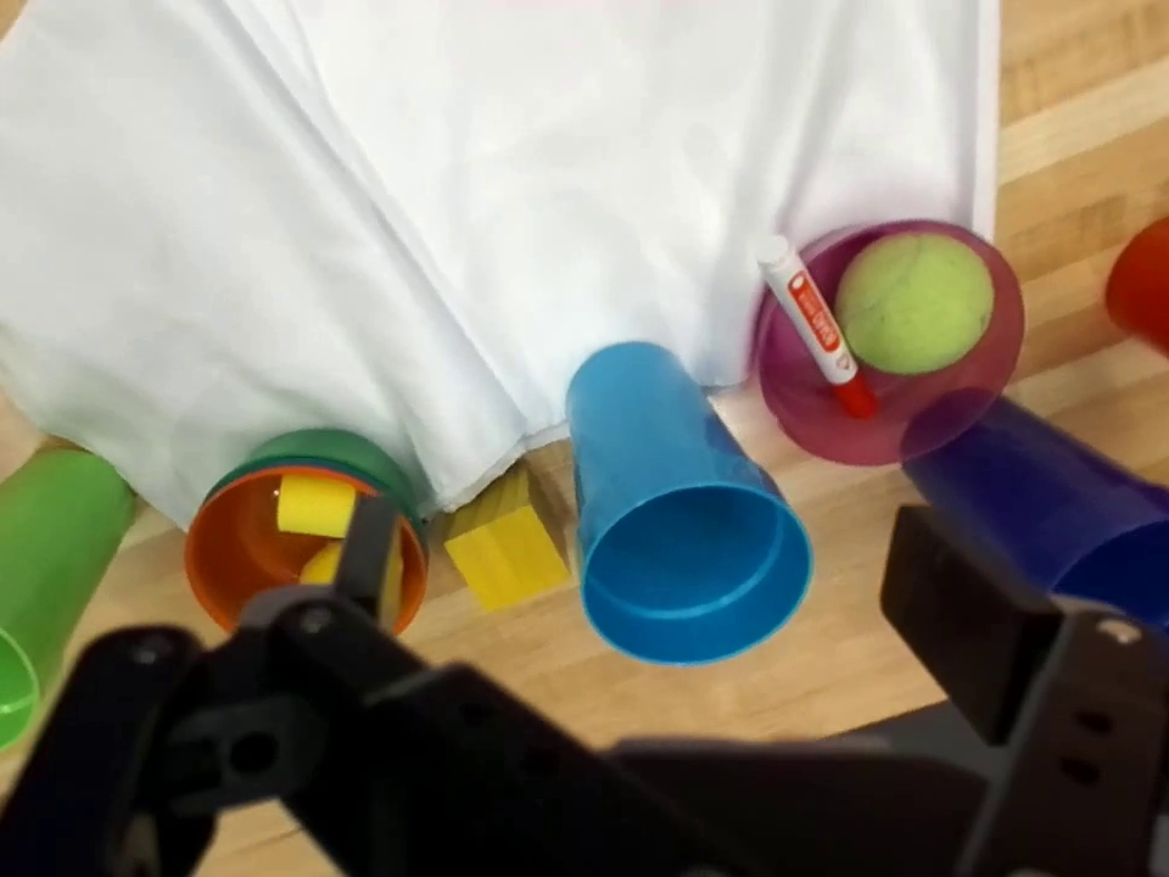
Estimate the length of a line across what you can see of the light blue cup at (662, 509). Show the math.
Real span ~ 8.4 cm
Edge pixels: (579, 574), (741, 449)
Span in pixels = sqrt((741 - 579)**2 + (574 - 449)**2) = 205 px
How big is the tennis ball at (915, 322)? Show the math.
Real span ~ 6.2 cm
Edge pixels: (915, 233), (915, 374)
Span in pixels = 374 - 233 = 141 px
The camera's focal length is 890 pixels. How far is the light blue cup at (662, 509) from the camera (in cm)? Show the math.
Distance from the camera = focal length * real span / span in pixels = 890 * 8.4 / 205 = 36.5 cm
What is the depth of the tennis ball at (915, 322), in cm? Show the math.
Distance from the camera = focal length * real span / span in pixels = 890 * 6.2 / 141 = 39.1 cm
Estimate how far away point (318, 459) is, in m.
0.44
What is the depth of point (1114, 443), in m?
0.48
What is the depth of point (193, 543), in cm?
45.1
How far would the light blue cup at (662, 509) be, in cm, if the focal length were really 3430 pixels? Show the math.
Distance from the camera = focal length * real span / span in pixels = 3430 * 8.4 / 205 = 140.5 cm
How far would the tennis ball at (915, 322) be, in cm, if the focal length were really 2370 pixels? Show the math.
Distance from the camera = focal length * real span / span in pixels = 2370 * 6.2 / 141 = 104.2 cm
